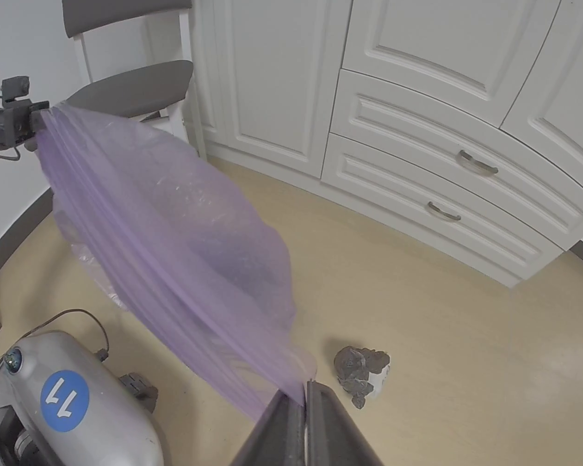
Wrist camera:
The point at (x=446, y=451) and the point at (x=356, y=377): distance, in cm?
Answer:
35.4 centimetres
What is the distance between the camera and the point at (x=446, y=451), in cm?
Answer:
36.3 centimetres
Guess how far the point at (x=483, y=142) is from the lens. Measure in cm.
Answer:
45.9 centimetres
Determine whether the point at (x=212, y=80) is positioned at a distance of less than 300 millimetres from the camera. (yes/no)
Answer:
No
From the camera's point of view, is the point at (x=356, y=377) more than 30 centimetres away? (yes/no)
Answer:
Yes
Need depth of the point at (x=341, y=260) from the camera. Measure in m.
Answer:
0.708 metres
